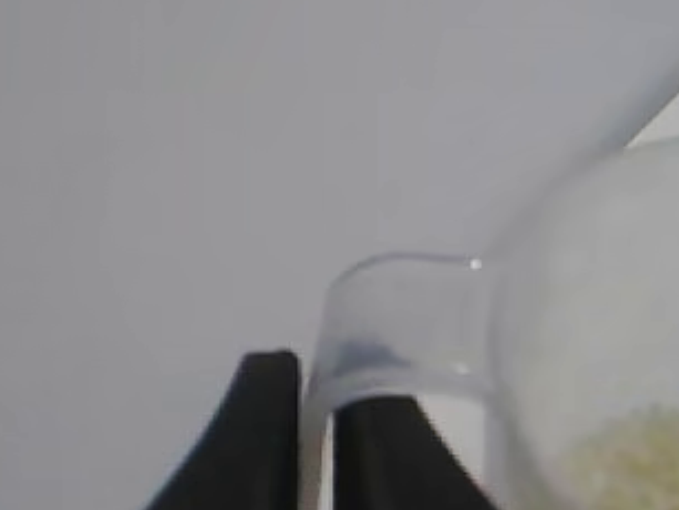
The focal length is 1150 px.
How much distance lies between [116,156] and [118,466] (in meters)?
0.112

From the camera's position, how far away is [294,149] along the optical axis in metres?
0.441

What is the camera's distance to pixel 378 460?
0.316 feet

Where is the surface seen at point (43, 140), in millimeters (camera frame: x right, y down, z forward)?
(-98, -38, 375)

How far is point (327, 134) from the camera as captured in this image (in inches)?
17.77

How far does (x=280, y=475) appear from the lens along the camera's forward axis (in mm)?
95

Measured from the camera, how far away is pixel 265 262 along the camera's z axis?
1.446 feet

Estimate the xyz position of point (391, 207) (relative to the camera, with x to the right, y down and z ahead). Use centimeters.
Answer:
(2.2, -2.0, 48.7)

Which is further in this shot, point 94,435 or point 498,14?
point 498,14

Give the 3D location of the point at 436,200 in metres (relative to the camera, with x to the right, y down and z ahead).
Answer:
(0.042, -0.024, 0.504)

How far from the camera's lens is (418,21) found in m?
0.470

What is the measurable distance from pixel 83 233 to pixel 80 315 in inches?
1.11

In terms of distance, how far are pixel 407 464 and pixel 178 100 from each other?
1.053 feet

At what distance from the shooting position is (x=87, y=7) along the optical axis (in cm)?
37.4

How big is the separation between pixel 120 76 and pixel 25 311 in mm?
85

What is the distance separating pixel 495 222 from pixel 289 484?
44.6 cm

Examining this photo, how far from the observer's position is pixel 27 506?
1.286 feet

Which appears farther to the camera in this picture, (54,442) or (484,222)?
(484,222)

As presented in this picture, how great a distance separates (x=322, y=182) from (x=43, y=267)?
0.123 metres

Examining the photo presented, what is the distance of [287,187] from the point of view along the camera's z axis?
44.1 centimetres
